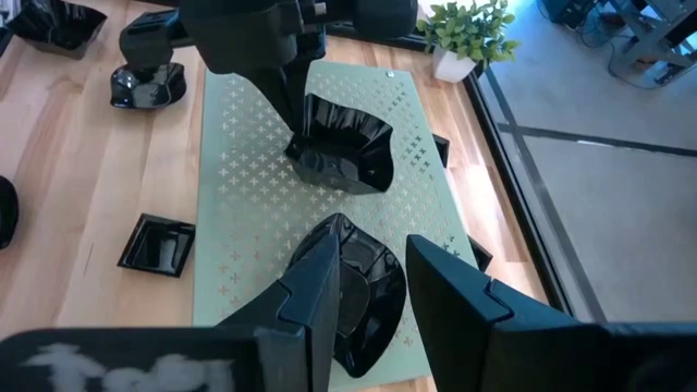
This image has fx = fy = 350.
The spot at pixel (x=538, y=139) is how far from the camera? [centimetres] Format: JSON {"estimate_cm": 213.3}
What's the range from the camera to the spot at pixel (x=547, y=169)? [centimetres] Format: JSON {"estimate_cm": 201.6}
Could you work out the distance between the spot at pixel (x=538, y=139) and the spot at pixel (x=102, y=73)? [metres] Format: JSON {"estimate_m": 2.232}
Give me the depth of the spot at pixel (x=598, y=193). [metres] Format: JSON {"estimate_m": 2.038}
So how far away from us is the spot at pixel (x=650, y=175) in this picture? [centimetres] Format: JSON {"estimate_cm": 227.2}
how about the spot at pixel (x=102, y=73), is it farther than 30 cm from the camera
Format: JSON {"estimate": true}
